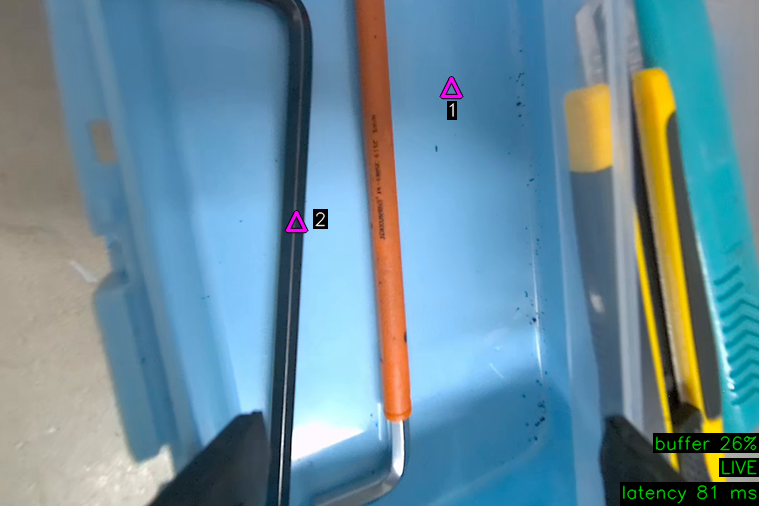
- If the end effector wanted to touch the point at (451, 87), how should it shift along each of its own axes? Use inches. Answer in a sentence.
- The displacement from the fingertips to the point at (451, 87) in the end-effector frame is 0.4 inches right, 1.7 inches up and 4.7 inches forward.
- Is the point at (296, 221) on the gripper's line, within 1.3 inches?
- no
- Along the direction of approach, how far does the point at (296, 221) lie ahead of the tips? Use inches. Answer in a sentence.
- The remaining forward travel before the fingers are even with the point at (296, 221) is 3.0 inches.
